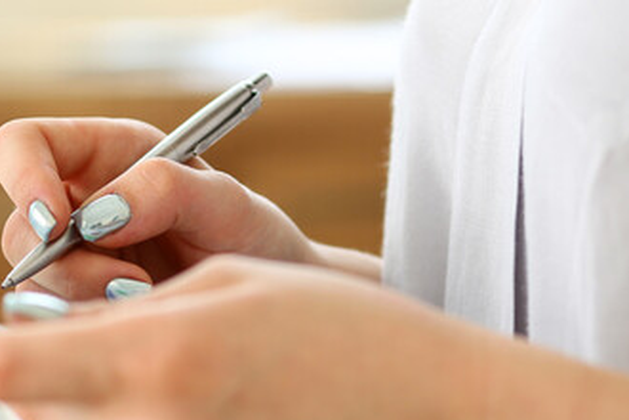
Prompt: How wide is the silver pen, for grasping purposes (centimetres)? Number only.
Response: 1.0

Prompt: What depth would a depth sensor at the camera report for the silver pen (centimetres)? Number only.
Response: 87.8

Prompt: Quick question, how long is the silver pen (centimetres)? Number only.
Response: 12.4

